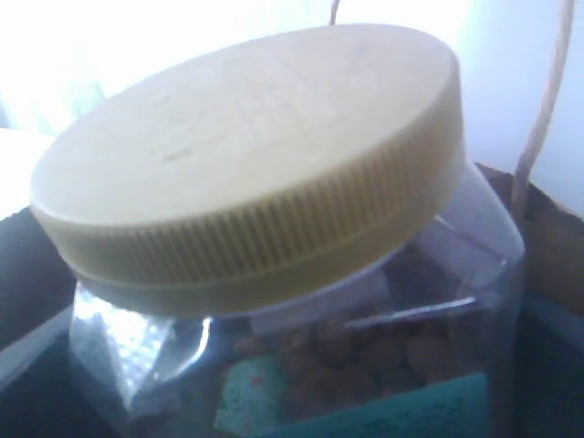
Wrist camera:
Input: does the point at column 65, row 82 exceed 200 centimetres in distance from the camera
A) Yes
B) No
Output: B
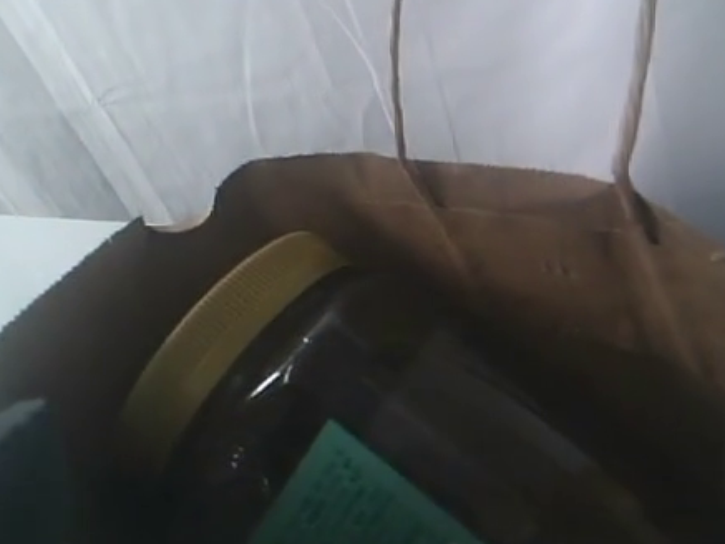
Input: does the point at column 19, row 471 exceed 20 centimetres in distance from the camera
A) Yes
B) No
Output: B
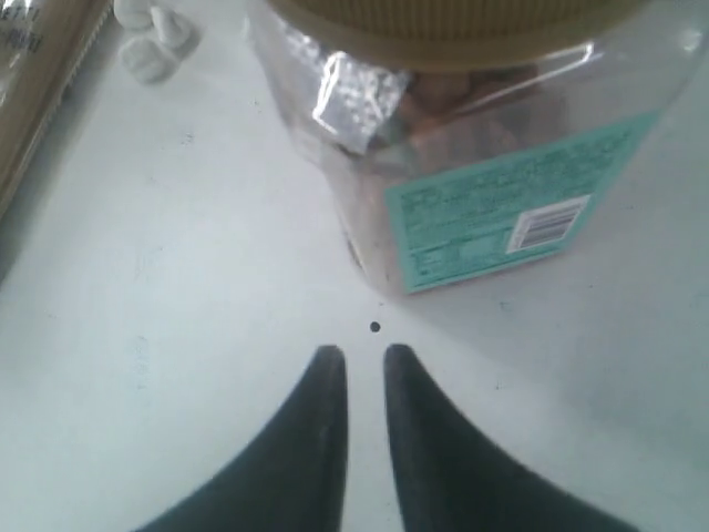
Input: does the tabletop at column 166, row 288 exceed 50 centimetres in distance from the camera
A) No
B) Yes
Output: A
